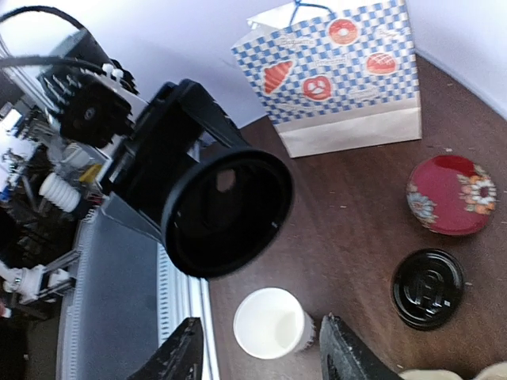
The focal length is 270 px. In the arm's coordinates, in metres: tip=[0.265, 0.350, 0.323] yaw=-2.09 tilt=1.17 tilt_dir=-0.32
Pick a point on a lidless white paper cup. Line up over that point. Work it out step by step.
Lidless white paper cup: at (273, 328)
Spot straight below the gripper: (357, 359)
Error right in the image ≈ -0.081 m
Error up in the image ≈ 0.046 m
Image right, in the arm's axes = (cos(yaw), sin(yaw)) = (cos(-2.09), sin(-2.09)) = (-0.496, -0.868)
Image up, in the arm's axes = (-sin(yaw), cos(yaw)) = (0.868, -0.496)
Move = error right · image right + error up · image up = -0.081 · (-0.496, -0.868) + 0.046 · (0.868, -0.496) = (0.080, 0.047) m
Target = tip + move = (0.265, 0.350) + (0.080, 0.047) = (0.345, 0.397) m
Length of the move = √(0.080² + 0.047²) = 0.093 m
Lined up to begin with (within 0.02 m)? 0.093 ≥ 0.02, so no
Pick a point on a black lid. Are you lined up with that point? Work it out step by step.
Black lid: at (428, 279)
Spot straight below the gripper: (357, 359)
Error right in the image ≈ 0.110 m
Error up in the image ≈ 0.070 m
Image right, in the arm's axes = (cos(yaw), sin(yaw)) = (cos(-2.09), sin(-2.09)) = (-0.496, -0.868)
Image up, in the arm's axes = (-sin(yaw), cos(yaw)) = (0.868, -0.496)
Move = error right · image right + error up · image up = 0.110 · (-0.496, -0.868) + 0.070 · (0.868, -0.496) = (0.006, -0.130) m
Target = tip + move = (0.265, 0.350) + (0.006, -0.130) = (0.271, 0.220) m
Length of the move = √(0.006² + (-0.130)²) = 0.130 m
Lined up (within 0.02 m)? 0.130 ≥ 0.02, so no
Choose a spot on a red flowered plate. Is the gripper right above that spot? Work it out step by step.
Red flowered plate: at (451, 193)
Spot straight below the gripper: (357, 359)
Error right in the image ≈ 0.211 m
Error up in the image ≈ 0.211 m
Image right, in the arm's axes = (cos(yaw), sin(yaw)) = (cos(-2.09), sin(-2.09)) = (-0.496, -0.868)
Image up, in the arm's axes = (-sin(yaw), cos(yaw)) = (0.868, -0.496)
Move = error right · image right + error up · image up = 0.211 · (-0.496, -0.868) + 0.211 · (0.868, -0.496) = (0.078, -0.288) m
Target = tip + move = (0.265, 0.350) + (0.078, -0.288) = (0.343, 0.062) m
Length of the move = √(0.078² + (-0.288)²) = 0.298 m
Lined up (within 0.02 m)? 0.298 ≥ 0.02, so no
